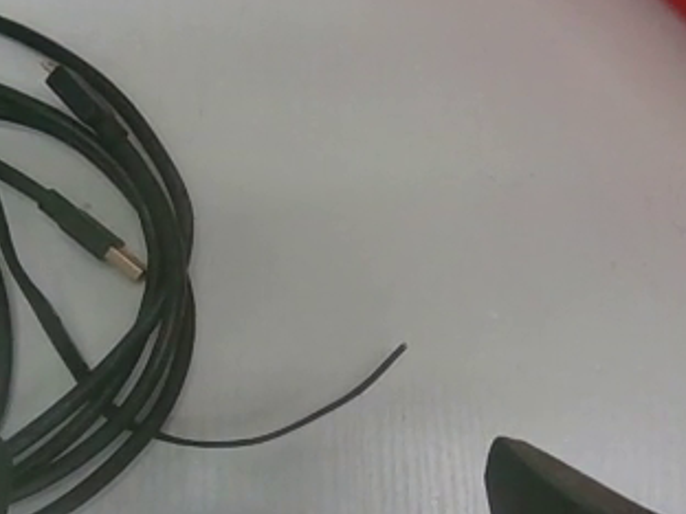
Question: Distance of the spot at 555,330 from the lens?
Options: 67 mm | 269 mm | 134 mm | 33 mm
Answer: 269 mm

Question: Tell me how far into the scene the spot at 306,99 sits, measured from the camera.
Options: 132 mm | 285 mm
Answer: 285 mm

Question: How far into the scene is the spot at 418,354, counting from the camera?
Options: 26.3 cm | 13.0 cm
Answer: 26.3 cm

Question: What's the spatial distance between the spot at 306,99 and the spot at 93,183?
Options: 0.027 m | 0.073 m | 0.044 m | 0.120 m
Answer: 0.073 m

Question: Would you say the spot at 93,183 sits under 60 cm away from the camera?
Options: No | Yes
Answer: Yes

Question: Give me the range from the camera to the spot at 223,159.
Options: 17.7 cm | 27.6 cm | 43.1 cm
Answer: 27.6 cm

